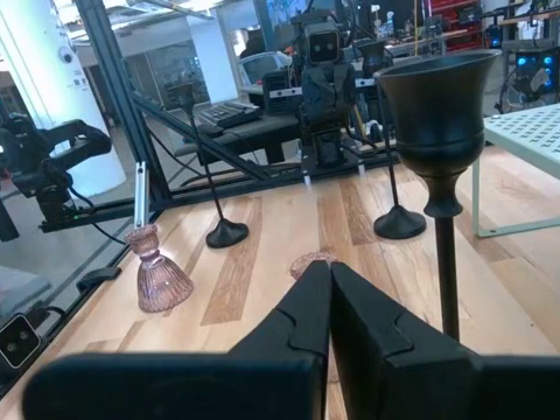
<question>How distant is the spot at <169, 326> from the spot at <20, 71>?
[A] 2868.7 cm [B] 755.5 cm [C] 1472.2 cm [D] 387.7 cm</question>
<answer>D</answer>
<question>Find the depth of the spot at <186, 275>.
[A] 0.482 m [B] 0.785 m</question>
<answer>A</answer>
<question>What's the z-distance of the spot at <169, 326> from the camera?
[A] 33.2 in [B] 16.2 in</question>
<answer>B</answer>
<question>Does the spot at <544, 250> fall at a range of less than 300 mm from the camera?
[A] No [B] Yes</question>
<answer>A</answer>
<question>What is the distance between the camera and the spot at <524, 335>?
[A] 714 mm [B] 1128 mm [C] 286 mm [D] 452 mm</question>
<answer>C</answer>
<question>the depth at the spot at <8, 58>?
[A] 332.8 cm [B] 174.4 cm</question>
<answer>A</answer>
